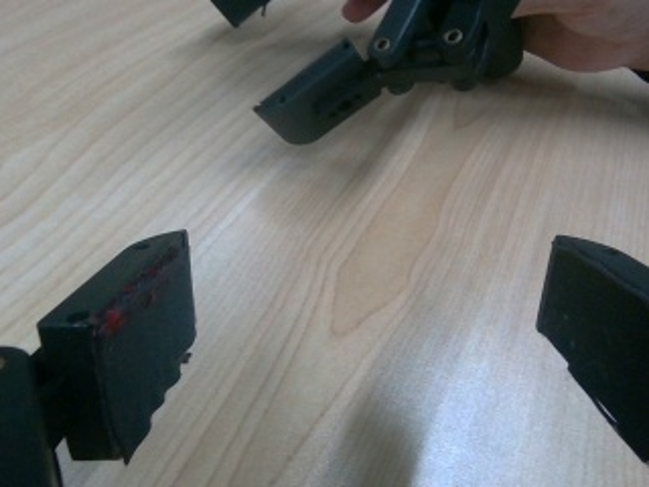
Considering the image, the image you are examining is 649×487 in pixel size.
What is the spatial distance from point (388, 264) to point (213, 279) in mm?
60

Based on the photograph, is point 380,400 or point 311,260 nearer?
point 380,400

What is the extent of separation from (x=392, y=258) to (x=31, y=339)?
0.11 metres

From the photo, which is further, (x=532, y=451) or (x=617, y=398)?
(x=532, y=451)

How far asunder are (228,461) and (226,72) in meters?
0.17

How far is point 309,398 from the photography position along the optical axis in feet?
0.41

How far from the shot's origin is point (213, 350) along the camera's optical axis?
12.8cm

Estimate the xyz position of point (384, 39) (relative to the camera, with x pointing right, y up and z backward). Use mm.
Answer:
(19, 64, -138)

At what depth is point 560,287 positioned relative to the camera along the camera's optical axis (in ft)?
0.30

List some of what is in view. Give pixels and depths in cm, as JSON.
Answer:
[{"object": "table", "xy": [49, 122], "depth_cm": 17.1}]

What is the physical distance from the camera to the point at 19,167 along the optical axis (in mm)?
156

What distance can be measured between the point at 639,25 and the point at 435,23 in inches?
4.50

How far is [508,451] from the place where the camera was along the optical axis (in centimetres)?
12.4

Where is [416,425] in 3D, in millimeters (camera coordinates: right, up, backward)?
(26, -52, -125)

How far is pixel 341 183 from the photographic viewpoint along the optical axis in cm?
17.8

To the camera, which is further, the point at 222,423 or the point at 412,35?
the point at 412,35

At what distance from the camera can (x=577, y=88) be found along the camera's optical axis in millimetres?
254

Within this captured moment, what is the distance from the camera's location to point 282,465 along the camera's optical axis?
113 millimetres
